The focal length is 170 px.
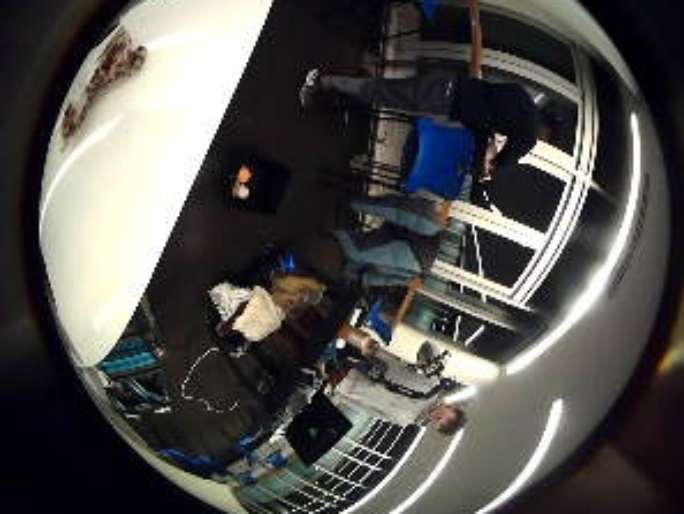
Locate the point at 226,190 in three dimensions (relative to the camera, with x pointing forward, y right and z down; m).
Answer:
(0.836, -0.670, -0.351)

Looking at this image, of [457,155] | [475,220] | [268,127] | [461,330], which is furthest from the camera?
[461,330]

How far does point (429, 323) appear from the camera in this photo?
5.535m

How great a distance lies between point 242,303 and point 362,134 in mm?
1917

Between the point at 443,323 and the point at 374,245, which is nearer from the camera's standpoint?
the point at 374,245

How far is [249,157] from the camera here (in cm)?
75.7

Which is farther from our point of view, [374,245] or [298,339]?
[298,339]

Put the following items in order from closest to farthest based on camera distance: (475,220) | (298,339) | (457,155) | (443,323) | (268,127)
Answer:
(457,155)
(268,127)
(298,339)
(475,220)
(443,323)

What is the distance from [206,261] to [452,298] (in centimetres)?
324.3

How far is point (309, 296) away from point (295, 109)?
141.8 cm

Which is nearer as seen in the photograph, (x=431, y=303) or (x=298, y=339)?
(x=298, y=339)

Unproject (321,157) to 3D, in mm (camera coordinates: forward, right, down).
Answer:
(1311, -188, -831)

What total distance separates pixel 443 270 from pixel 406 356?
1.570 metres

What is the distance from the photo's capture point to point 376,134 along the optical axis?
153.8cm

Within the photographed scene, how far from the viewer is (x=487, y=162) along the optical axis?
0.861 m

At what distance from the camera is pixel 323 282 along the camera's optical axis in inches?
42.13

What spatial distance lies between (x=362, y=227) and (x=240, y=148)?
184.5 cm

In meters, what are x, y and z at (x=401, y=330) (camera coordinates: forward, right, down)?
(3.005, 1.061, 1.380)

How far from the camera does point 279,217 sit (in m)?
1.248

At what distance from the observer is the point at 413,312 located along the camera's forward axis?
5.830 m

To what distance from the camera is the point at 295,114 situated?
0.935 meters

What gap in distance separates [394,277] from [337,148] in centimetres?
125.5

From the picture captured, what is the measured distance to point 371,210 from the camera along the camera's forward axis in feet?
3.720
